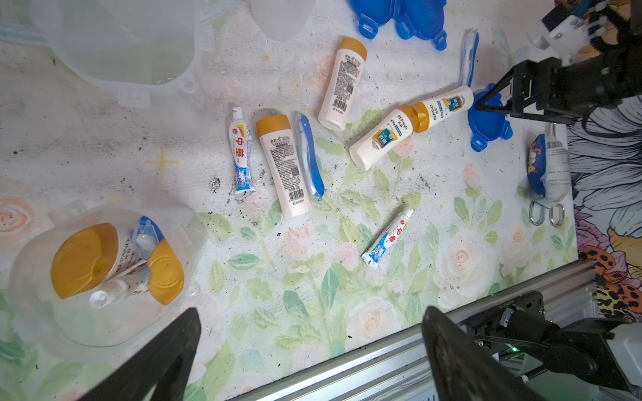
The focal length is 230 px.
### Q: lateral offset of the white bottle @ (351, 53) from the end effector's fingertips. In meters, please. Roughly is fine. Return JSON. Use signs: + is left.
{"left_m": -0.05}

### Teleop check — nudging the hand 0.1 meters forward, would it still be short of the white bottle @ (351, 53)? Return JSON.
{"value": true}

